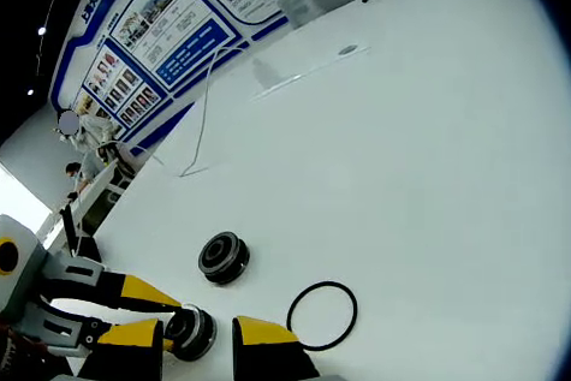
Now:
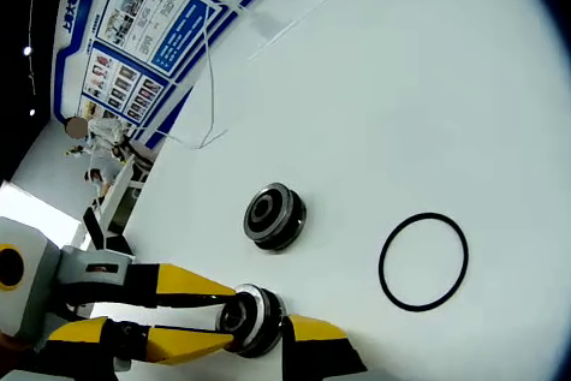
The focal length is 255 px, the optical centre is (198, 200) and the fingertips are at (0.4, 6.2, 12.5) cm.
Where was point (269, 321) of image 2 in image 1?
[202, 335]
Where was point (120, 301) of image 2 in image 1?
[90, 299]
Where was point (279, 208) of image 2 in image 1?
[227, 252]
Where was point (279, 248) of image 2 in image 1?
[222, 282]
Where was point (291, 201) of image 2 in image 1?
[238, 248]
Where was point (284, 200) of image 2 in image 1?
[232, 246]
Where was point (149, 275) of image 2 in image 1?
[116, 282]
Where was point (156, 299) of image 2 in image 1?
[119, 302]
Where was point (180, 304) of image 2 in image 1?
[137, 309]
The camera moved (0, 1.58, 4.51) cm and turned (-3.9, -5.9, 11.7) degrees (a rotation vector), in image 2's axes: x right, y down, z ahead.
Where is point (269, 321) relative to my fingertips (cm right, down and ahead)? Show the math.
Match in image 1: (202, 335)
Lens distortion: too large to triangulate
Estimated depth ≈ 11.8 cm
Right of the camera ≈ 3.7 cm
Down from the camera ≈ 6.3 cm
From the fingertips = (right, down, depth) − fingertips = (3.7, 6.3, 11.8) − (0.4, 6.2, 12.5) = (3.3, 0.1, -0.7) cm
Is that point where the fingertips would close? maybe
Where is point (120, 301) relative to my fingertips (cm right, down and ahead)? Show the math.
Match in image 1: (90, 299)
Lens distortion: too large to triangulate
Estimated depth ≈ 15.1 cm
Right of the camera ≈ -5.0 cm
Down from the camera ≈ 6.5 cm
From the fingertips = (right, down, depth) − fingertips = (-5.0, 6.5, 15.1) − (0.4, 6.2, 12.5) = (-5.4, 0.3, 2.6) cm
Is that point where the fingertips would close? no
